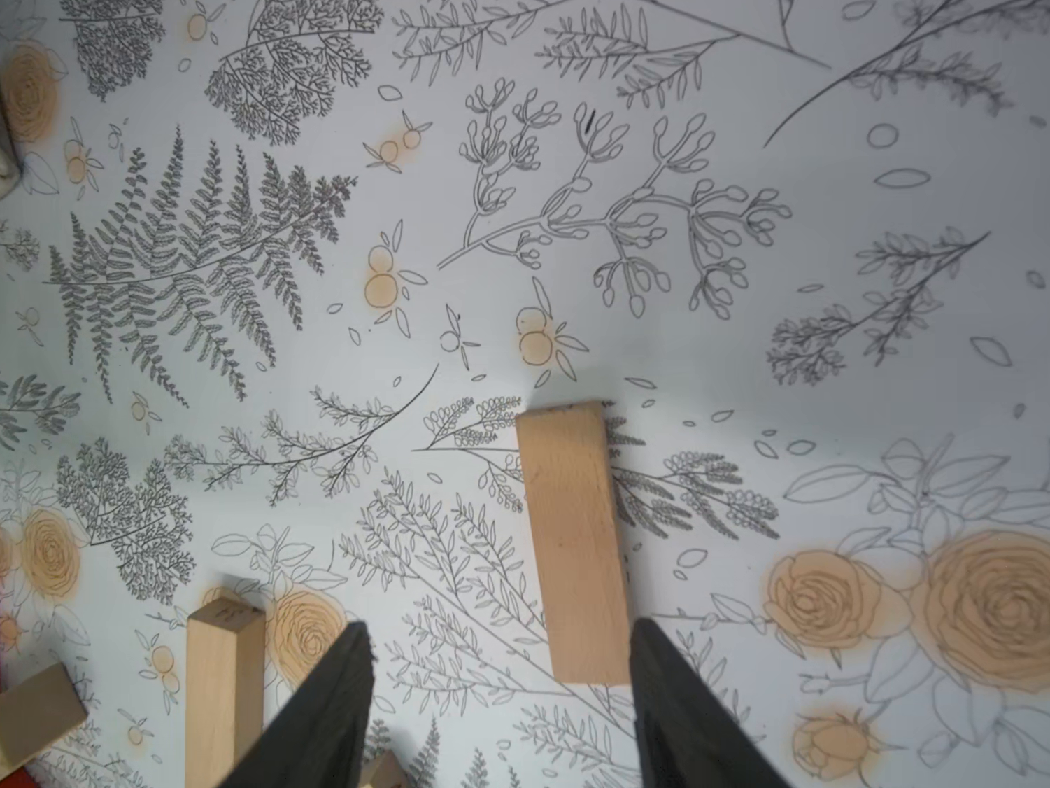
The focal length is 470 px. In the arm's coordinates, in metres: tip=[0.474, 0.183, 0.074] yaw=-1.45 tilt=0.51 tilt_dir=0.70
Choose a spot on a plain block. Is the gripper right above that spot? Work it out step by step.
Plain block: at (564, 439)
Where the gripper would land: (543, 553)
Offset right in the picture ≈ 0.007 m
Offset up in the picture ≈ 0.032 m
Picture right, in the arm's axes = (cos(yaw), sin(yaw)) = (cos(-1.45), sin(-1.45)) = (0.121, -0.993)
Picture up, in the arm's axes = (-sin(yaw), cos(yaw)) = (0.993, 0.121)
Move = offset right * picture right + offset up * picture up = 0.007 * (0.121, -0.993) + 0.032 * (0.993, 0.121) = (0.033, -0.003) m
Goal = tip + move = (0.474, 0.183) + (0.033, -0.003) = (0.507, 0.180) m
Distance to move = sqrt(0.033^2 + (-0.003)^2) = 0.033 m
Lined up (within 0.02 m)? 0.033 >= 0.02, so no
